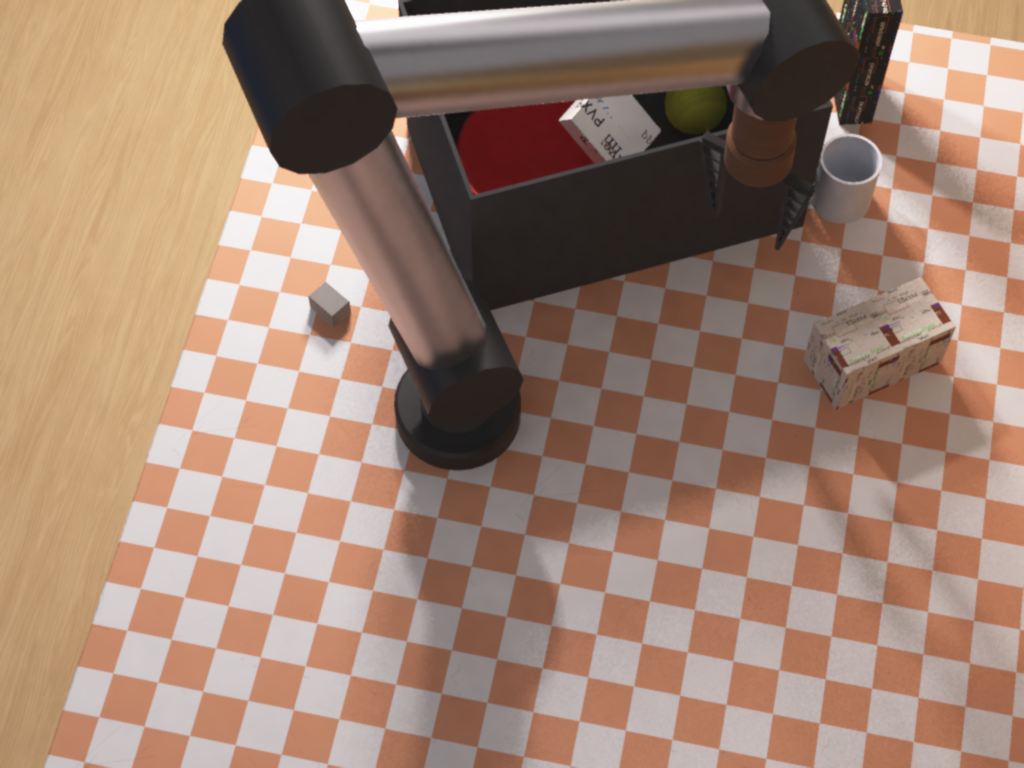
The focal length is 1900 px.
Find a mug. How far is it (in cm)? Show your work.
Location: (846, 178)
Endpoints: (835, 222), (857, 135)
Apparent span = sqrt((857 - 835)^2 + (222 - 135)^2) = 90 px
Real span: about 9.6 cm
Depth = focal length * real span / apparent span = 1900 * 9.6 / 90 = 202.7 cm
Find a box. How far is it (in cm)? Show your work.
Location: (878, 343)
Endpoints: (812, 371), (945, 313)
Apparent span = sqrt((945 - 812)^2 + (371 - 313)^2) = 145 px
Real span: about 14.8 cm
Depth = focal length * real span / apparent span = 1900 * 14.8 / 145 = 193.9 cm
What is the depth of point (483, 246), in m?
1.931
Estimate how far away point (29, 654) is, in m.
2.605
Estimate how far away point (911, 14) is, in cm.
314.7
